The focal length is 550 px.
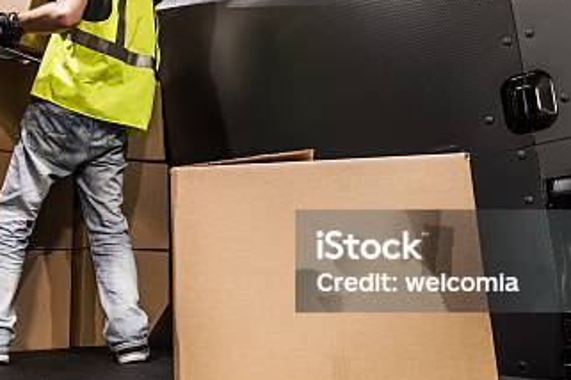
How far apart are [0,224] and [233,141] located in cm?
100

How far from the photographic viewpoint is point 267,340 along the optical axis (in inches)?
30.1

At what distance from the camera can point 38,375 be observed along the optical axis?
5.01ft

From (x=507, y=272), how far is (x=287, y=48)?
109 centimetres

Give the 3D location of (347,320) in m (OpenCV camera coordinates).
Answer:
(0.08, 0.17, 0.77)

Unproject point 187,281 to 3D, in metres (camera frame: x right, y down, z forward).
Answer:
(-0.14, 0.13, 0.76)

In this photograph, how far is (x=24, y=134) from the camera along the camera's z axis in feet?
6.03

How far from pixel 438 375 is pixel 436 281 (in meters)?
0.12

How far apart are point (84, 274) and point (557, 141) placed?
1.73m

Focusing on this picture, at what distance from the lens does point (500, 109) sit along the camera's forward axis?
1.55 m

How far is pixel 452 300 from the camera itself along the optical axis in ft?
2.56

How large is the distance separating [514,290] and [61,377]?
123cm

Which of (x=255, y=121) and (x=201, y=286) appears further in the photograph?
(x=255, y=121)

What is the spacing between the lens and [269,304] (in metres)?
0.77

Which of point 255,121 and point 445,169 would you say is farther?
point 255,121

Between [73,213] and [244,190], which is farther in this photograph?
[73,213]

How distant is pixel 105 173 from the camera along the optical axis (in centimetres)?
197

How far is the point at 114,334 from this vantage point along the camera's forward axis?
1.85 metres

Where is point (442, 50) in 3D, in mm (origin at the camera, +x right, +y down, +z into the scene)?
(439, -405, 1647)

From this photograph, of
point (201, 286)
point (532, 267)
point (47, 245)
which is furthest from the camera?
point (47, 245)

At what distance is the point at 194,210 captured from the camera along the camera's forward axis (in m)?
0.77

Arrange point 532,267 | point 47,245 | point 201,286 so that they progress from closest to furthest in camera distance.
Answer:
point 201,286
point 532,267
point 47,245

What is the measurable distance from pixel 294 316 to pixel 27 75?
1.91 m
